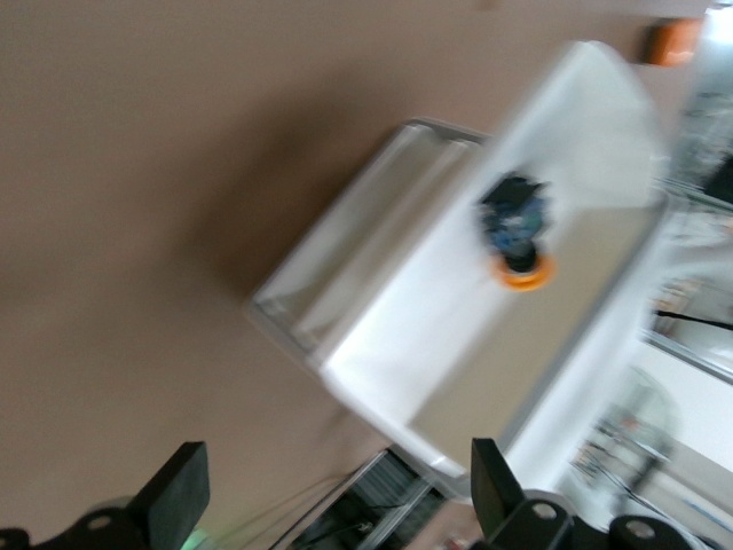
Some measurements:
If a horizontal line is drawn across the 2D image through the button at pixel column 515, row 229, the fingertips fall below it.
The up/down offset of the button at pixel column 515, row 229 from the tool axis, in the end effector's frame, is 8.6 cm up.
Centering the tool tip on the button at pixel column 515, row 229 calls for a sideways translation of 13.1 cm right.
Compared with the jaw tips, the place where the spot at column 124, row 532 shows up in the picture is lower.
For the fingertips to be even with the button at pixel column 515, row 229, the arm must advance 21.1 cm.
